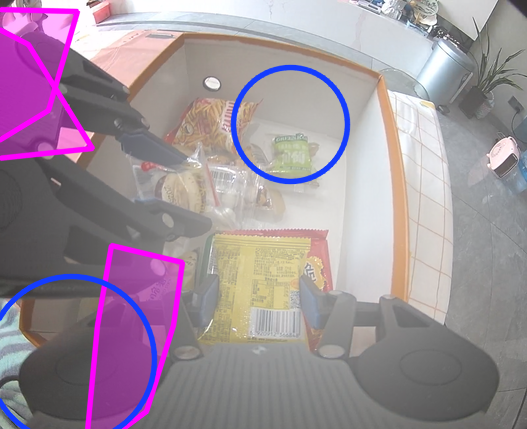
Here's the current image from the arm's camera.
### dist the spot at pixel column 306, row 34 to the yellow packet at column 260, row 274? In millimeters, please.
Just about 1590 millimetres.

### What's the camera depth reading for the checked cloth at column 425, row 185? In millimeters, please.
Roughly 287 millimetres from the viewpoint.

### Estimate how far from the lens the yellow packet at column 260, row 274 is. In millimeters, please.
Estimated at 135 millimetres.

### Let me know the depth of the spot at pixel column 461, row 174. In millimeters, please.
I'd say 883 millimetres.

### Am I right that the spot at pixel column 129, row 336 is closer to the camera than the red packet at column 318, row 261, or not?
Yes

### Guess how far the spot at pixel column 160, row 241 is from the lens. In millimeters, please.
Approximately 111 millimetres.

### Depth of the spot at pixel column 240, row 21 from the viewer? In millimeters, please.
Somewhere near 1192 millimetres.

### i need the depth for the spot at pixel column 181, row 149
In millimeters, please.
Its depth is about 238 millimetres.

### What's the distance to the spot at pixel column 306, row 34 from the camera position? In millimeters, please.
Its depth is about 1174 millimetres.

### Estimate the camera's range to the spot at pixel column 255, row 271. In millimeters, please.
Close to 136 millimetres.

